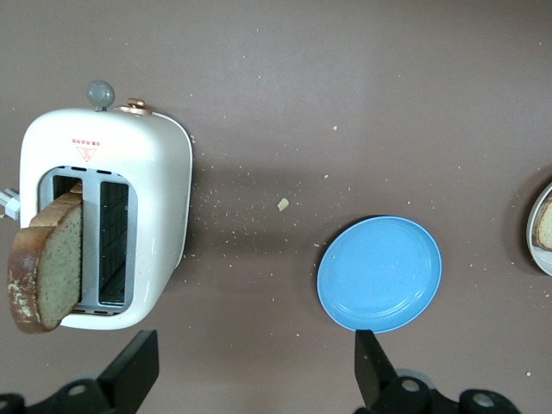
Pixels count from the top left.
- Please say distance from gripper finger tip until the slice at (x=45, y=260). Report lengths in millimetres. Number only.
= 198
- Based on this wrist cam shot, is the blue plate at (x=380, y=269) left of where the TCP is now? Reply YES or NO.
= NO.
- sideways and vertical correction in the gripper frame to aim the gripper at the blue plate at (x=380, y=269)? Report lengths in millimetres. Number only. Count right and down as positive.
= 171, 63
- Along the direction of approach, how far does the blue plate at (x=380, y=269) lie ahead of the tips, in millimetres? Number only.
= 362
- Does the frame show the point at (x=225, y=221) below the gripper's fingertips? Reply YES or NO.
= NO.
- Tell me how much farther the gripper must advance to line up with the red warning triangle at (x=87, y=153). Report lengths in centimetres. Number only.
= 14.0
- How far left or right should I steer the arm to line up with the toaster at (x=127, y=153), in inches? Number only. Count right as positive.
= -5.0
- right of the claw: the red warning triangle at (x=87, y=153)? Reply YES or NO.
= NO.
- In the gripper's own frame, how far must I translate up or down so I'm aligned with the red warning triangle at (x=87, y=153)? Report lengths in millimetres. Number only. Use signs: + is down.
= -102
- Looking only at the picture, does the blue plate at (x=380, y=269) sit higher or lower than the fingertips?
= Higher.
